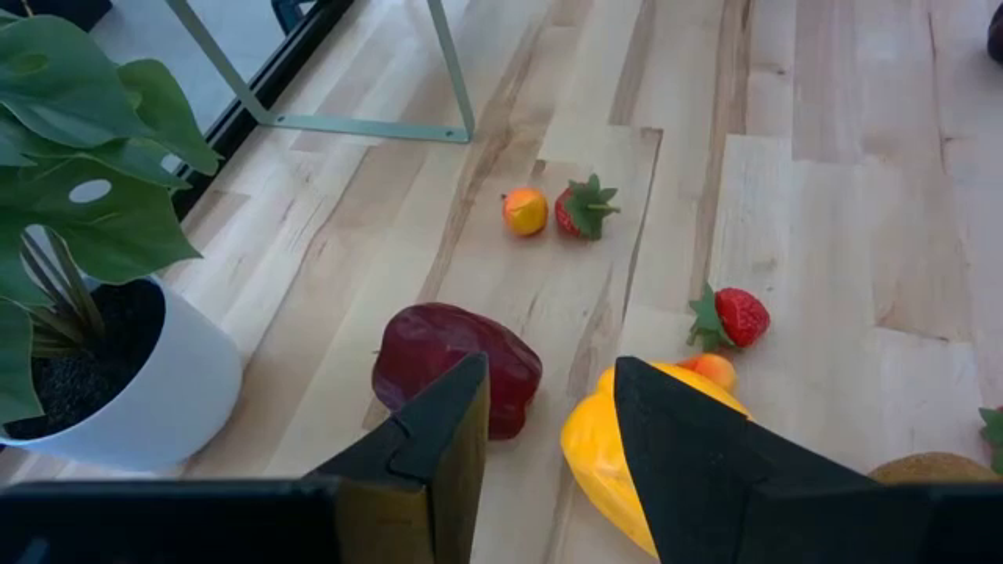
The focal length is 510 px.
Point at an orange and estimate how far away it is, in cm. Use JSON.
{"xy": [524, 210], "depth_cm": 32.6}
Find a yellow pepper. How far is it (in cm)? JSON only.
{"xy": [590, 436], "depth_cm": 20.8}
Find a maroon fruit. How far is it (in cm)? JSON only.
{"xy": [433, 334], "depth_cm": 24.4}
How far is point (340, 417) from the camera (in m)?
0.29
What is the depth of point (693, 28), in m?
0.43
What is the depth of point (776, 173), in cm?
33.6
